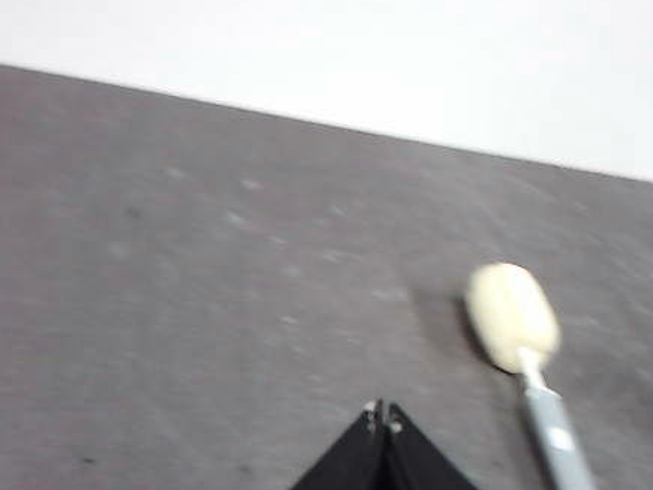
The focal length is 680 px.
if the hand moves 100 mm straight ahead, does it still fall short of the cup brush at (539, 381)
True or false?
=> true
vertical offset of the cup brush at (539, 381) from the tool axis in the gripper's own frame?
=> down 138 mm
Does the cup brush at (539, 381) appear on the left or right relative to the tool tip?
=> right
